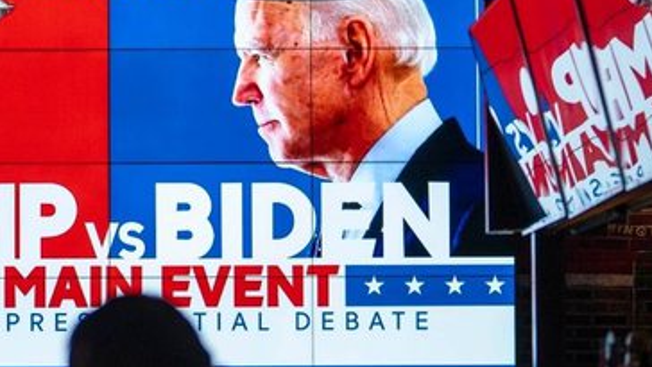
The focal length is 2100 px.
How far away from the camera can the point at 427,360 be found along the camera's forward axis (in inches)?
443

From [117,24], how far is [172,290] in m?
1.48

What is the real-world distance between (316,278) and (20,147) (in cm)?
175

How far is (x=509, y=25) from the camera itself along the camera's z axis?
6852 mm

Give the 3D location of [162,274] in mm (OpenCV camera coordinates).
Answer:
(-883, 492, 11309)

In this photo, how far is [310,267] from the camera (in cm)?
1131

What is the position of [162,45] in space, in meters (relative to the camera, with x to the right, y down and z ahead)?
(-0.89, -0.75, 11.41)

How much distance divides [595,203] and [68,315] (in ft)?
18.1

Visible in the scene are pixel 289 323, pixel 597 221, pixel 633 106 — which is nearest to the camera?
pixel 633 106

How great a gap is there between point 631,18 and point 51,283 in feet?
20.9

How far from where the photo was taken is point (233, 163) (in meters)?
11.4

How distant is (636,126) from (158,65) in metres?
6.14

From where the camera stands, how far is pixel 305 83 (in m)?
11.5

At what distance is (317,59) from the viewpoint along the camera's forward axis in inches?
451

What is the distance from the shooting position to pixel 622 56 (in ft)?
18.2

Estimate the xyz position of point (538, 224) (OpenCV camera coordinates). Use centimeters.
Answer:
(72, 14, 718)

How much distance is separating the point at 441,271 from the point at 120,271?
1.72 m

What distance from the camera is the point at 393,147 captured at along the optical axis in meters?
11.4

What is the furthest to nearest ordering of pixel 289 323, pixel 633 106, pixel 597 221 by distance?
pixel 289 323 → pixel 597 221 → pixel 633 106

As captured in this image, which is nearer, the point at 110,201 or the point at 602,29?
the point at 602,29

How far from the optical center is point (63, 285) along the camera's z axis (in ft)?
36.9

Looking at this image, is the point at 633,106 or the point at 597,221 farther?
the point at 597,221
